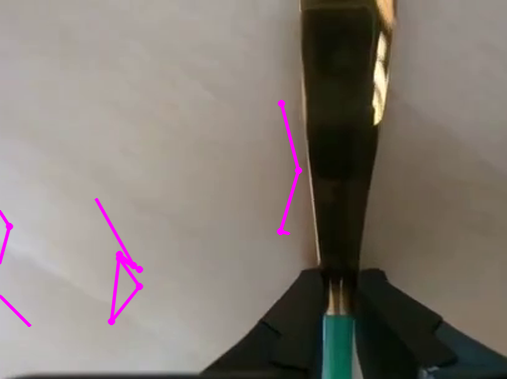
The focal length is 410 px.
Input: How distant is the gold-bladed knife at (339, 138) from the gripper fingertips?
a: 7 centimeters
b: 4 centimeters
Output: b: 4 centimeters
